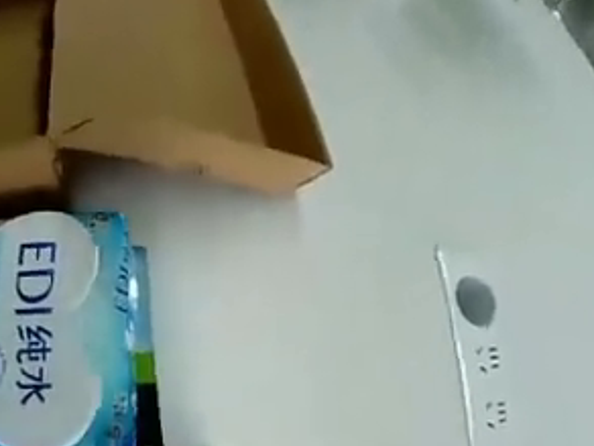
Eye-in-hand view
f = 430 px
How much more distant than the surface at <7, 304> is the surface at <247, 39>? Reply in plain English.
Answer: The surface at <247, 39> sits 0.181 m further back.
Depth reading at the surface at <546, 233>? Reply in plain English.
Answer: 0.386 m.
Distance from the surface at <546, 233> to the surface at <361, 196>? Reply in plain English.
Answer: My estimate is 0.217 m.
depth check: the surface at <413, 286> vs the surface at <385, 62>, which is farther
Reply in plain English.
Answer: The surface at <385, 62>, I'd say.
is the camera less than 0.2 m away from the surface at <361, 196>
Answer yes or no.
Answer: no
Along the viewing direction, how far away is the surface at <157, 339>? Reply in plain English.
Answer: 0.225 m or so.
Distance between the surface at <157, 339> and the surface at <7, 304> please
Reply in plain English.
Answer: I'd say 0.095 m.
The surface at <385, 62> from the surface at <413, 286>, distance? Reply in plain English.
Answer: I'd say 0.233 m.
